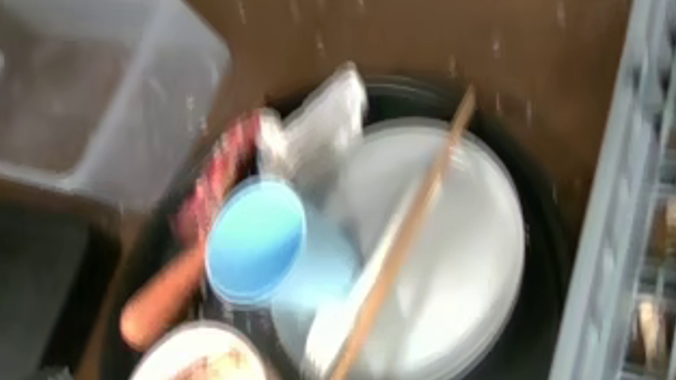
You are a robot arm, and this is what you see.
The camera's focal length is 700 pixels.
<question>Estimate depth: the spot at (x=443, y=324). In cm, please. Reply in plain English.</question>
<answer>It's about 45.0 centimeters away.</answer>
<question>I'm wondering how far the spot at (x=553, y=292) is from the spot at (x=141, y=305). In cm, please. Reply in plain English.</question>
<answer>Around 30.8 centimeters, point to point.</answer>
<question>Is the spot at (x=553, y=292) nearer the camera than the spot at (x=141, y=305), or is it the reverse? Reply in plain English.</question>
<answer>The spot at (x=553, y=292) is the nearer one.</answer>
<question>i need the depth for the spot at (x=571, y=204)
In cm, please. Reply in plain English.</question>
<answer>Close to 44.4 centimeters.</answer>
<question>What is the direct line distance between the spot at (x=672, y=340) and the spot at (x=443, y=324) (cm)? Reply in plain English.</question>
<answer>My estimate is 13.9 centimeters.</answer>
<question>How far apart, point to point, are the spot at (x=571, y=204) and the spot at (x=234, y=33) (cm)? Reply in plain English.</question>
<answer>Around 36.7 centimeters, point to point.</answer>
